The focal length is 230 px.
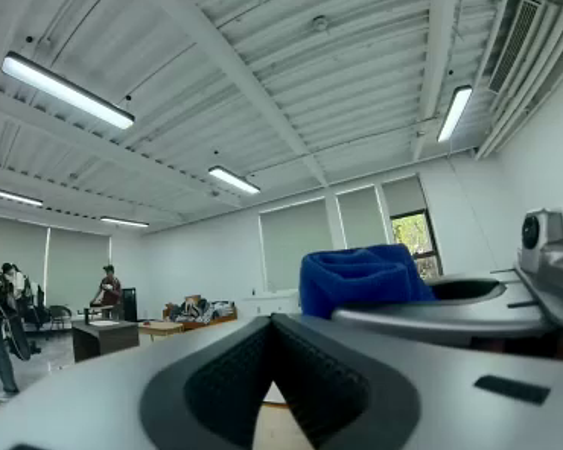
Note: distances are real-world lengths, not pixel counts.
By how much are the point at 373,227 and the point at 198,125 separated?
3.581m

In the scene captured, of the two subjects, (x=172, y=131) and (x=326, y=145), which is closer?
(x=172, y=131)

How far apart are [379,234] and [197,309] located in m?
4.093

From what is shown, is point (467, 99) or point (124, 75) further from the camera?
point (467, 99)

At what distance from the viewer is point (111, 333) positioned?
190.0 cm

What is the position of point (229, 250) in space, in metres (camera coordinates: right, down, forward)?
(-1.182, 0.579, 5.137)

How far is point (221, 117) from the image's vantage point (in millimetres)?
2392

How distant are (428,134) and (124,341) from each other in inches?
193.57

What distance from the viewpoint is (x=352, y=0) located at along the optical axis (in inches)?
49.08

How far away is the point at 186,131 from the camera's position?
2.512 metres

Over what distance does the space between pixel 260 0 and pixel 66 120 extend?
7.785ft

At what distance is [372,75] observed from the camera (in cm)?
203.6

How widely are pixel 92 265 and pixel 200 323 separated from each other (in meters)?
3.202

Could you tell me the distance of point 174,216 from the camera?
17.519 ft

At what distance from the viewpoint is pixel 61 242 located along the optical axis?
161.33 inches

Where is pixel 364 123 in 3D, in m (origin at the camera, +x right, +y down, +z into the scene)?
(1.161, -1.380, 2.916)

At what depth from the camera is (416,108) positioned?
104.27 inches

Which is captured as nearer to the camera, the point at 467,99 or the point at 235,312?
the point at 467,99

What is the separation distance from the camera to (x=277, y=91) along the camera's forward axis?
2148mm

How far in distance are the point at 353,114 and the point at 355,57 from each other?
3.108ft

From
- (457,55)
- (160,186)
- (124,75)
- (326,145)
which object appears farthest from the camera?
(160,186)

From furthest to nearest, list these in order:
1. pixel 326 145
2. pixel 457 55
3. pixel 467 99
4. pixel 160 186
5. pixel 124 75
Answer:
pixel 160 186
pixel 326 145
pixel 467 99
pixel 457 55
pixel 124 75

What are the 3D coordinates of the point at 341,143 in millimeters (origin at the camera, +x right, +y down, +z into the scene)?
(894, -1187, 3212)
